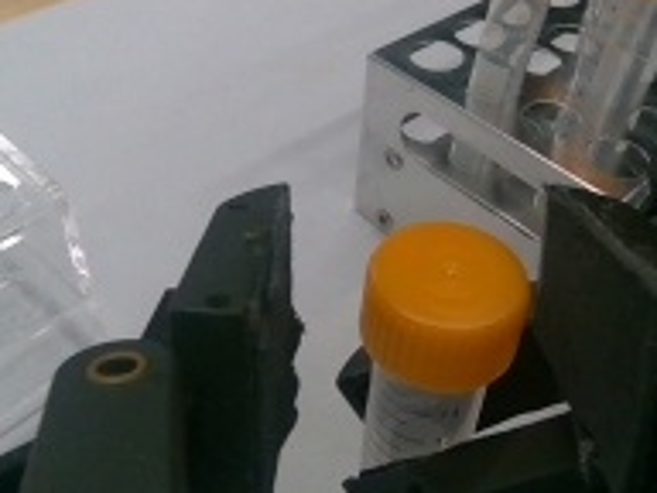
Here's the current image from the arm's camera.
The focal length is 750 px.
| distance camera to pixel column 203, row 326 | 7.6 cm |
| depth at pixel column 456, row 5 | 42.6 cm |
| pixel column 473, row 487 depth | 10.1 cm |
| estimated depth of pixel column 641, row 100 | 23.4 cm |
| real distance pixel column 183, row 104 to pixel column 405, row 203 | 13.1 cm |
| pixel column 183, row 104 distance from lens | 34.9 cm |
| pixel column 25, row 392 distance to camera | 23.6 cm |
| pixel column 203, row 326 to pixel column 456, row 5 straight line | 39.0 cm |
